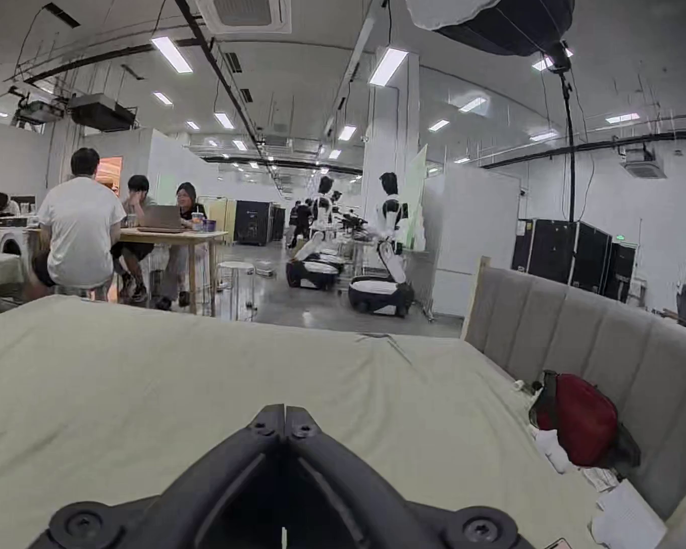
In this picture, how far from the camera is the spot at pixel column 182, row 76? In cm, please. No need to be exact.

Around 512 cm.

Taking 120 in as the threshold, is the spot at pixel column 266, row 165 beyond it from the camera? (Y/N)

Y

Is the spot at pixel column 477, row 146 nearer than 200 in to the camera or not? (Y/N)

N

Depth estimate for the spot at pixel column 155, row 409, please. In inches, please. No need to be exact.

Looks like 18 in.

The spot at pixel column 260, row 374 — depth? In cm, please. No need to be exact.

I'd estimate 72 cm.

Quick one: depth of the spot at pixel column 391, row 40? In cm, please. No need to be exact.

Roughly 468 cm.

